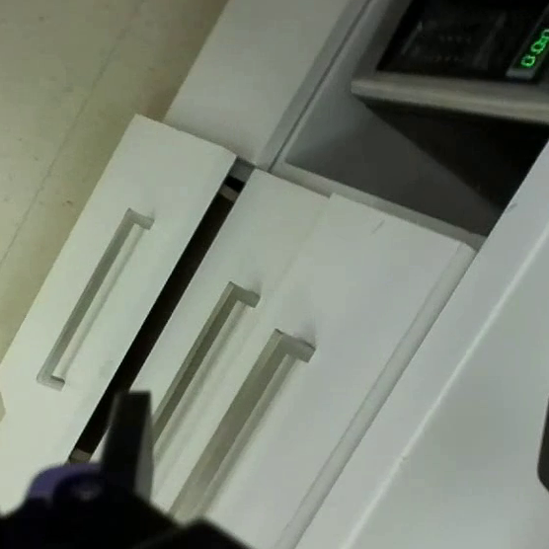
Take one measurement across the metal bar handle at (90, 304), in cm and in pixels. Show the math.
Real size ≈ 26.0 cm
Edges: (47, 385), (140, 214)
Apparent size = √((140 − 47)² + (385 − 214)²) = 195 px
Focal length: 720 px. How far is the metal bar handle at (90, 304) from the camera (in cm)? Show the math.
Distance from the camera = focal length × real size ÷ apparent size = 720 × 26.0 ÷ 195 = 96.0 cm
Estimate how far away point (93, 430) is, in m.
0.897
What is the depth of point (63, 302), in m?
1.100
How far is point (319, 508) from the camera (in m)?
0.476
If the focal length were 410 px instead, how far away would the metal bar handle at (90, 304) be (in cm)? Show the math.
Distance from the camera = focal length × real size ÷ apparent size = 410 × 26.0 ÷ 195 = 54.7 cm
